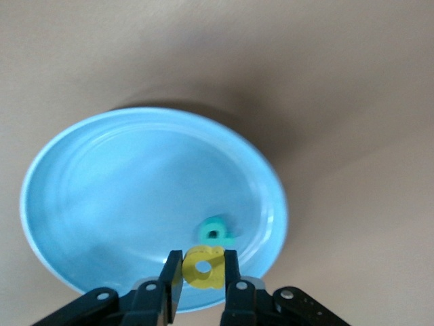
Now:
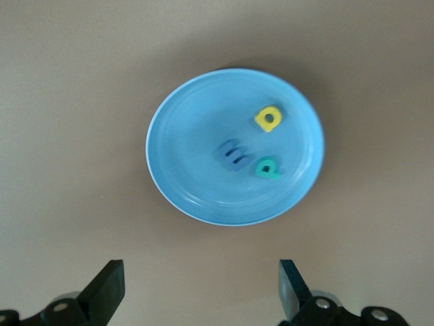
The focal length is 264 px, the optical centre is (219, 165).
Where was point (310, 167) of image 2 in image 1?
[273, 228]
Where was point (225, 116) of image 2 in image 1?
[138, 173]
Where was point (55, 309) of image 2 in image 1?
on the gripper
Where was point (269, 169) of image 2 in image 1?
[218, 234]
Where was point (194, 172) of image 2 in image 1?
[117, 248]
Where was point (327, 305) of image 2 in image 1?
on the gripper
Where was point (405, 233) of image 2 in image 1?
[419, 285]
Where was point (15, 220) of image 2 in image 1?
out of view
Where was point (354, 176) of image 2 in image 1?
[338, 225]
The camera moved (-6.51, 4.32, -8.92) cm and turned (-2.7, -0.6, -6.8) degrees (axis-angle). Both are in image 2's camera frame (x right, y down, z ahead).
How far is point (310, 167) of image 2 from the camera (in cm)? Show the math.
Match in image 1: (273, 228)
Lens distortion: small
Without the rotation = (273, 228) rotated by (2.7, 0.6, 6.8) degrees = (268, 221)
Disparity in y = 221 − 167 = 54 px
Pixels from centre = 221 − 165 = 56 px
Depth = (focal length × move down − pixels from centre × move ahead) / disparity = (264 × 4.32 − 56 × (-8.92)) / 54 = (1140.48 − (-499.52)) / 54 = 1640 / 54 = 30.4 cm
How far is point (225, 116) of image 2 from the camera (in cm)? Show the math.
Match in image 1: (138, 173)
Lens distortion: small
Without the rotation = (138, 173) rotated by (2.7, 0.6, 6.8) degrees = (141, 151)
Disparity in x = 141 − 225 = -84 px
Pixels from centre = 141 − 219 = -78 px
Depth = (focal length × move right − pixels from centre × move ahead) / disparity = (264 × (-6.51) − (-78) × (-8.92)) / (-84) = (-1718.64 − 695.76) / (-84) = -2414.4 / (-84) = 28.7 cm
